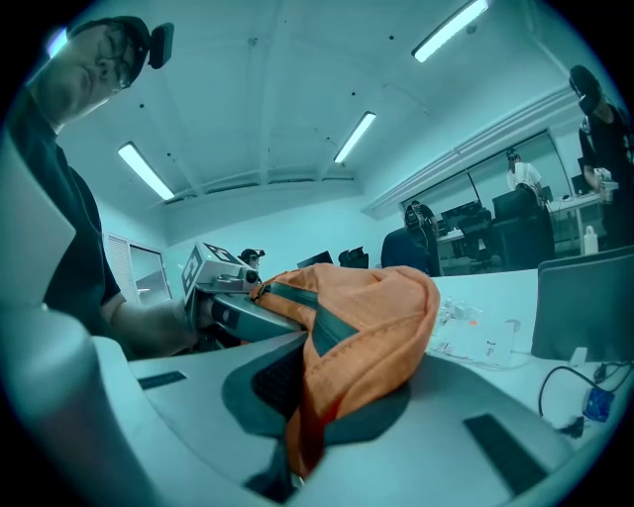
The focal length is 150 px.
Measured in 3D, the distance from the surface at (x=272, y=126) to the surface at (x=221, y=233) is 7.2ft.
Measured in 3D, the distance from the surface at (x=378, y=336) to the surface at (x=335, y=116) is 10.4ft.
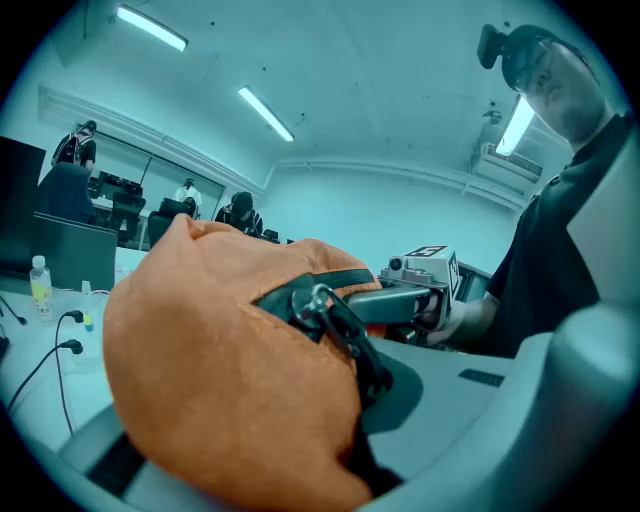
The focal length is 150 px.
Measured in 3D, the distance from the surface at (x=407, y=238) to the surface at (x=228, y=179) is 12.0ft.
Measured in 3D, the distance from the surface at (x=308, y=192) to the surface at (x=316, y=202) is 1.0ft.
